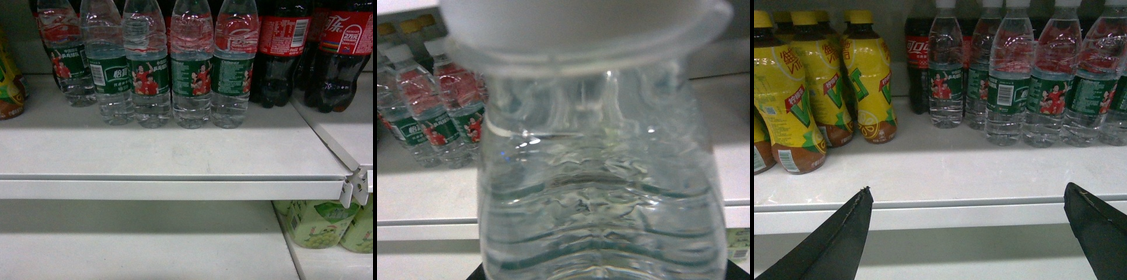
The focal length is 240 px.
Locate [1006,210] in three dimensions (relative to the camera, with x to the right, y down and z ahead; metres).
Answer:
(0.074, 0.078, 0.289)

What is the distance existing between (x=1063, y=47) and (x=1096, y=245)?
0.304 metres

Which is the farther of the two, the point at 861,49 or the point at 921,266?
the point at 921,266

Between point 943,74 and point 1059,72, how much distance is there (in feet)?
0.588

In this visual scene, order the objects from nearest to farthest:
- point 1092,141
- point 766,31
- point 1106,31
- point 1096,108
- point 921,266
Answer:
point 766,31
point 1106,31
point 1096,108
point 1092,141
point 921,266

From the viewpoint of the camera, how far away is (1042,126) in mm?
370

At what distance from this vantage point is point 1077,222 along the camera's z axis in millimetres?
92

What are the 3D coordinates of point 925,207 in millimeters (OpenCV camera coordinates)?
(-24, 75, 288)

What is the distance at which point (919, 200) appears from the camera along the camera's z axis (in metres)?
0.291

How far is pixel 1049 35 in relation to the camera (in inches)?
12.41

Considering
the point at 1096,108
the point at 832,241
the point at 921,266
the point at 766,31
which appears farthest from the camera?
the point at 921,266

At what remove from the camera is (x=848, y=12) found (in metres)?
0.317

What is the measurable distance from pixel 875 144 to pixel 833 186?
11.3 cm

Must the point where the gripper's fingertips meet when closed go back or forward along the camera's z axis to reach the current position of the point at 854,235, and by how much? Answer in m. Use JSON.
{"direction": "back", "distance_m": 0.018}

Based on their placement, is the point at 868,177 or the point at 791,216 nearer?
the point at 791,216

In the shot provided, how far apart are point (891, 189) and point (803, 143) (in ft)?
0.438

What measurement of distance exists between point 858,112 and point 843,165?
0.300ft

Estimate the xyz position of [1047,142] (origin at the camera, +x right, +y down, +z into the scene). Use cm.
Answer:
(16.8, -0.7, 38.6)

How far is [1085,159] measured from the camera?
364mm

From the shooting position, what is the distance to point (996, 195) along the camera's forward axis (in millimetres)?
297

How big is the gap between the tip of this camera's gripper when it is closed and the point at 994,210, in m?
0.203

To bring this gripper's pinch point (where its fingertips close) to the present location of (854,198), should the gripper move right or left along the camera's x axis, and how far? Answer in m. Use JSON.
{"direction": "left", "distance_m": 0.043}

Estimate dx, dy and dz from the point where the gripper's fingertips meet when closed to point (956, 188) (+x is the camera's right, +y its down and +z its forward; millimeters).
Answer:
(5, 32, 209)

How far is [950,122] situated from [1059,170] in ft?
0.679

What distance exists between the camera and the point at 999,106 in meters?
0.362

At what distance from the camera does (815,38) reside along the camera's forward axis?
32.0 centimetres

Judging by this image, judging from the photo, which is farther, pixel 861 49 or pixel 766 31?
pixel 861 49
